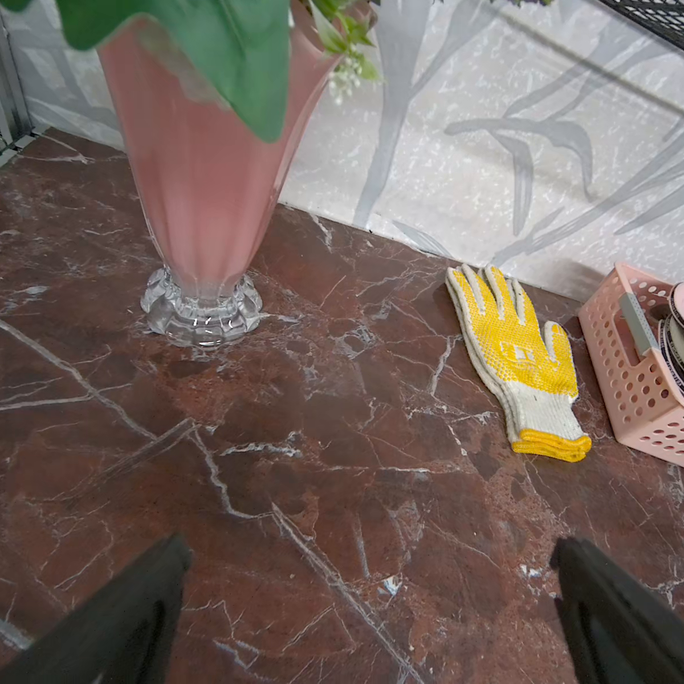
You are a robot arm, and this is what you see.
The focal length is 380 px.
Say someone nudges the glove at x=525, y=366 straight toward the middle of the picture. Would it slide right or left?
left

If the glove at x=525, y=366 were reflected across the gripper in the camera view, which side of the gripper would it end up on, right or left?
left

